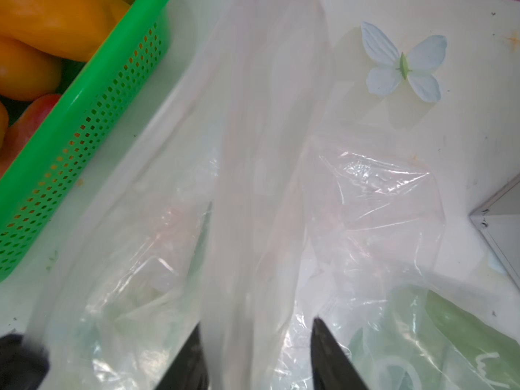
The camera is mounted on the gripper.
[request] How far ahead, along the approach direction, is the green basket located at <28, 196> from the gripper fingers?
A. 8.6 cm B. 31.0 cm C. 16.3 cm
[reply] A. 8.6 cm
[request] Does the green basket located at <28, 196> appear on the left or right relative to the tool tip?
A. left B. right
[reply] A. left
